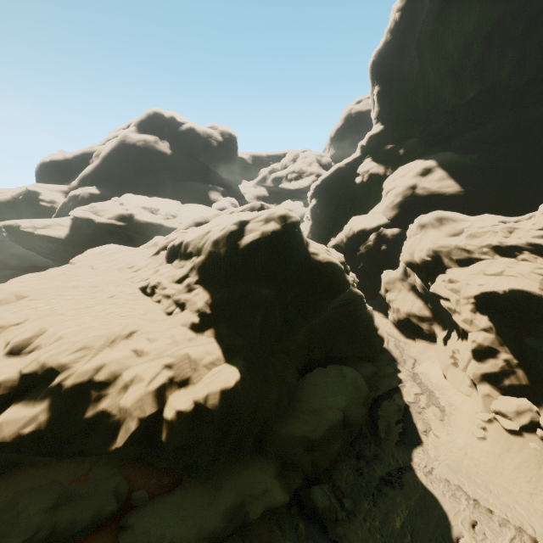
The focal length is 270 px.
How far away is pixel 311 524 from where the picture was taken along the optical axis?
9.70m

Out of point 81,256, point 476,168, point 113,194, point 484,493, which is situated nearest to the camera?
point 484,493

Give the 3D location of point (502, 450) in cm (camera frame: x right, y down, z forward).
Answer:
(1037, 801, 1217)

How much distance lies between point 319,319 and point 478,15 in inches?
1574

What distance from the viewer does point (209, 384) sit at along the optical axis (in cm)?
946

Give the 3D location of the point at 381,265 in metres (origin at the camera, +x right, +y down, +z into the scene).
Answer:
(13.25, -0.77, 32.75)

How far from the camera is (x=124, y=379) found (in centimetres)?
926

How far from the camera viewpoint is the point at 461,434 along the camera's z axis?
1340 cm

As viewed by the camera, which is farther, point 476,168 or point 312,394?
point 476,168

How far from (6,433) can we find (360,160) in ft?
154

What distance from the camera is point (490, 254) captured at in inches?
741

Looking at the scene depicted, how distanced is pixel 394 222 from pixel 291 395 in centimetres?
2687

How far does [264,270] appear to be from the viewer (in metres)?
12.2

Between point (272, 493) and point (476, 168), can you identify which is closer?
point (272, 493)

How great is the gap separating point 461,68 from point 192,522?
163ft

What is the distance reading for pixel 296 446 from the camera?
11.3 metres

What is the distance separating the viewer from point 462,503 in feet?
34.3

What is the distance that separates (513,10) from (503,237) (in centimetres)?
2954

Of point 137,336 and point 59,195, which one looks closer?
point 137,336

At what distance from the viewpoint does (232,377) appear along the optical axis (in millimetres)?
9555

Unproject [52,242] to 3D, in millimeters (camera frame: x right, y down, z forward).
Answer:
(-34282, -4575, 42438)

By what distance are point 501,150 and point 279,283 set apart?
32.7 metres

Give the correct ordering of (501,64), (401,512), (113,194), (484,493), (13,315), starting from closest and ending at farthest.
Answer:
(401,512), (484,493), (13,315), (501,64), (113,194)
